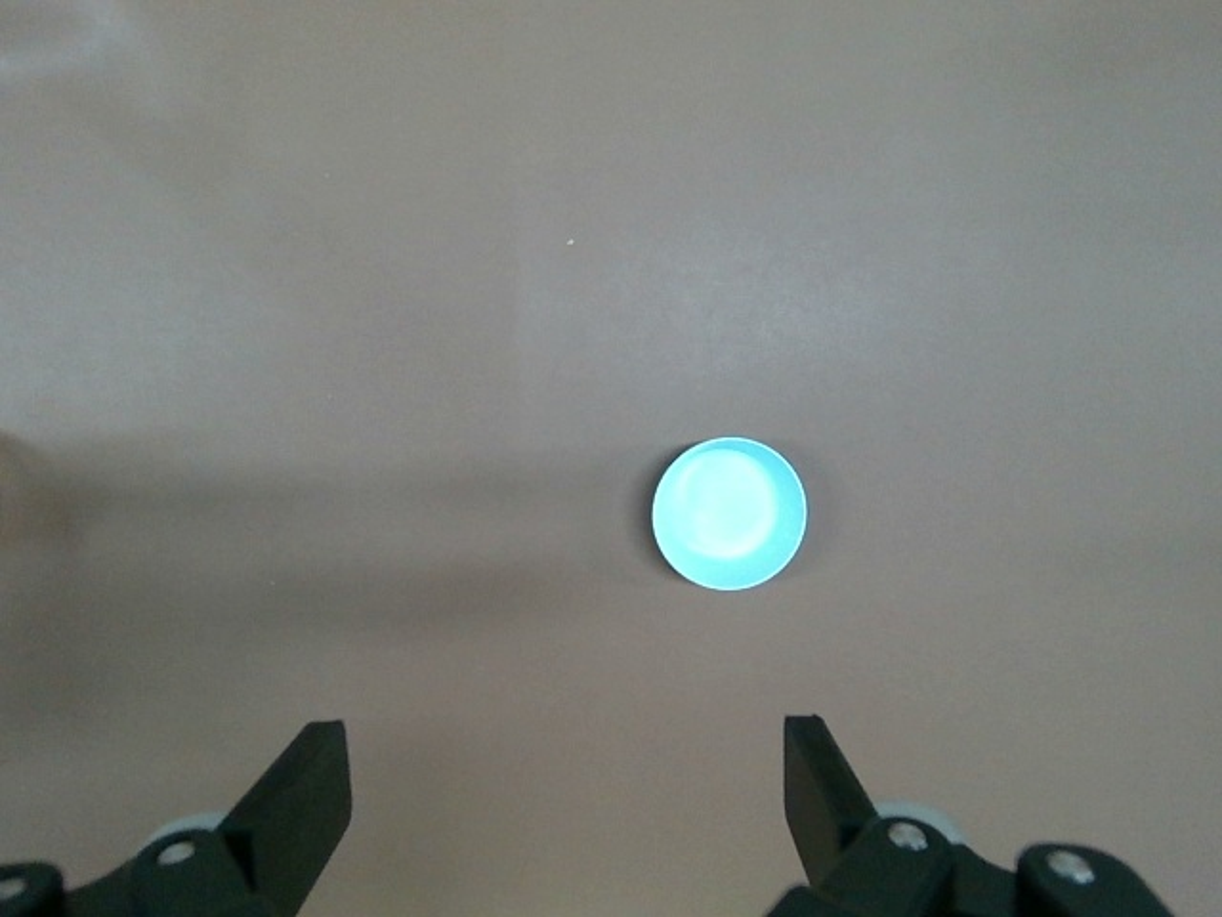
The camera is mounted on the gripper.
How far should the jaws open to grab the light blue bowl @ x=732, y=497?
A) 0.06 meters
B) 0.12 meters
C) 0.25 meters
B) 0.12 meters
How far into the scene is the light blue bowl @ x=732, y=497, counting from the camera?
A) 0.29 meters
B) 1.25 meters
C) 0.60 meters
C) 0.60 meters
